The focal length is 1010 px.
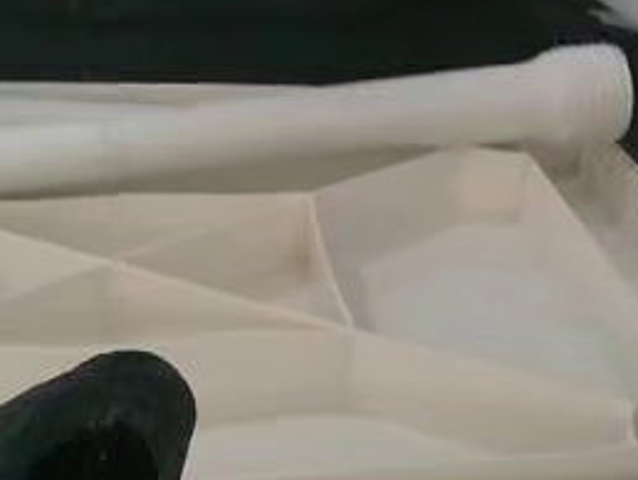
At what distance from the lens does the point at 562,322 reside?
1.153 ft

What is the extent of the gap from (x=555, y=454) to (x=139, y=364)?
0.195m

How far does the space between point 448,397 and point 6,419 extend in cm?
21.5

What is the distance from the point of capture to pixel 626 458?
258 mm

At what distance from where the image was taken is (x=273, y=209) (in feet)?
1.234

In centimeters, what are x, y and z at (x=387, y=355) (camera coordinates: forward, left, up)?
(29.3, -2.0, -3.4)

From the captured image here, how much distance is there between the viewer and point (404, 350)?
0.292m

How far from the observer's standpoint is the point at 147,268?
346mm

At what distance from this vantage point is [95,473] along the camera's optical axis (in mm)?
81

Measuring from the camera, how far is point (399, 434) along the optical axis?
0.285m

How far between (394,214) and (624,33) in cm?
36.2

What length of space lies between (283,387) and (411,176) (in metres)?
0.143

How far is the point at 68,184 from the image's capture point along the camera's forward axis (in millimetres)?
395

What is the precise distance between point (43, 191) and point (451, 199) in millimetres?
157

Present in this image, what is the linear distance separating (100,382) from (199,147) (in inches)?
12.48

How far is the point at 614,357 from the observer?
1.084 feet

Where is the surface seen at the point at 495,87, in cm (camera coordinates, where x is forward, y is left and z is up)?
(42.9, -7.6, 6.4)

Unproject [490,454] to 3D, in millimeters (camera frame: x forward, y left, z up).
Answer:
(280, -48, -60)
